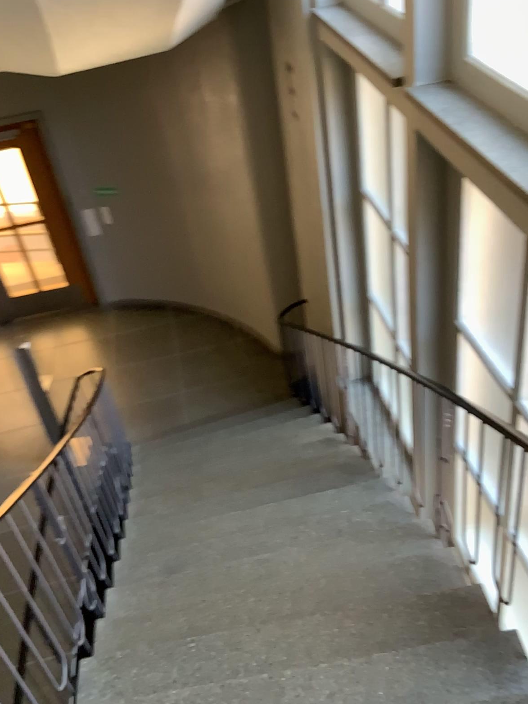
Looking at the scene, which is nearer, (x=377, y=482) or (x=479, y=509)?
(x=479, y=509)

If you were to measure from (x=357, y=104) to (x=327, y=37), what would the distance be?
41cm

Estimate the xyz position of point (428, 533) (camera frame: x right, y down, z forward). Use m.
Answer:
(0.80, 0.89, 3.51)

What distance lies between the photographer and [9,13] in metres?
3.70

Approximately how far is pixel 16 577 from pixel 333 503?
6.94 feet

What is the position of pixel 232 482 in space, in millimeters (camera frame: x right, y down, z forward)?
(-208, 871, 4790)

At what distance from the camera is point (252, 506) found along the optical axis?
431 cm

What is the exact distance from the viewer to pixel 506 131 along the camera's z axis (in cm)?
252

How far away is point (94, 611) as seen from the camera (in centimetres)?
324

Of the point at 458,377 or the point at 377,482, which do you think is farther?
the point at 377,482

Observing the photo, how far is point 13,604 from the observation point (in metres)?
2.36

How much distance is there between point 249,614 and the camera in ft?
9.84

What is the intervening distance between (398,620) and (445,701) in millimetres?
521

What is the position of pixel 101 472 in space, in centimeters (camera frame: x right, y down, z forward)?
(-97, 72, 430)

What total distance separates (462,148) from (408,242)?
96cm

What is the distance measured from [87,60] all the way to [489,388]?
3.21 meters

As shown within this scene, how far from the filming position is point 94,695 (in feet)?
8.59

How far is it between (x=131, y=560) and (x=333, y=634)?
149 centimetres

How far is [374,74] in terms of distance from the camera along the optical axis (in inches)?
131

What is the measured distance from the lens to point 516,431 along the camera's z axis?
9.82ft
